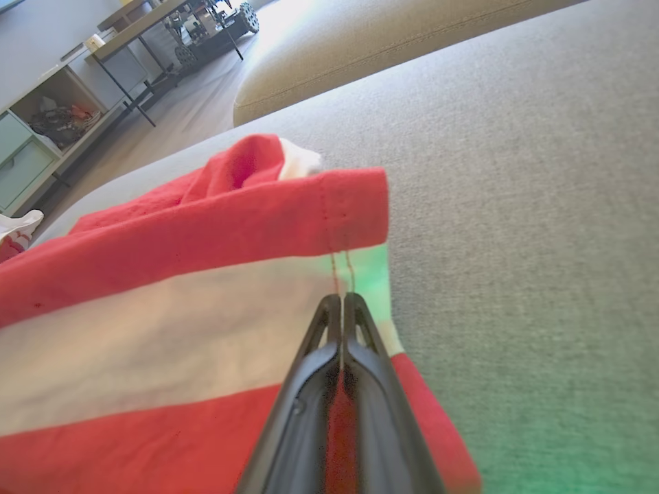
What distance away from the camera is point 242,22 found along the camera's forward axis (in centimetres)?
241.2

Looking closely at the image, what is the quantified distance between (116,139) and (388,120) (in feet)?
8.600

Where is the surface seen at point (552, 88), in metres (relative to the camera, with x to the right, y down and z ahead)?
(0.123, -0.087, 0.182)

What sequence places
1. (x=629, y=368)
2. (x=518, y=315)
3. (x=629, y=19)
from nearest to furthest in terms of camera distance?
(x=629, y=368) → (x=518, y=315) → (x=629, y=19)

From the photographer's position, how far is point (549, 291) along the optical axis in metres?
0.117

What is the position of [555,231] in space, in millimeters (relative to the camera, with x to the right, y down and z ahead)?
(87, -6, 129)

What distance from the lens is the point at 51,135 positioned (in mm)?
1959

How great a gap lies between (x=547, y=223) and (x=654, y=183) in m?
0.042

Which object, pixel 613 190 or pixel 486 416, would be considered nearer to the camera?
pixel 486 416

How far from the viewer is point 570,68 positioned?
0.614ft

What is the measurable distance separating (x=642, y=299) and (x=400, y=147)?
0.138 metres

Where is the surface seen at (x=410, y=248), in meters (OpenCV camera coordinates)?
(0.037, 0.001, 0.153)

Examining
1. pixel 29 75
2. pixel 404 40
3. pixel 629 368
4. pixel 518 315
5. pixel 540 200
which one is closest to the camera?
pixel 629 368

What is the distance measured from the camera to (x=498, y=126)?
0.180m

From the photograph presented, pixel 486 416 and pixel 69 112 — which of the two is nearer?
pixel 486 416

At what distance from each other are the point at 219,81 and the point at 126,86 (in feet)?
2.336

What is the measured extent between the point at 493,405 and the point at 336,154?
175 mm

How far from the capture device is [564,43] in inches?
8.13

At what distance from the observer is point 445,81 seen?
23.3cm

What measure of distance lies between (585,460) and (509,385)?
0.025 meters

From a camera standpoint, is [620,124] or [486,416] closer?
[486,416]

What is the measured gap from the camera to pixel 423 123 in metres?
0.211

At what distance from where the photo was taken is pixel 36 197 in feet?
5.937
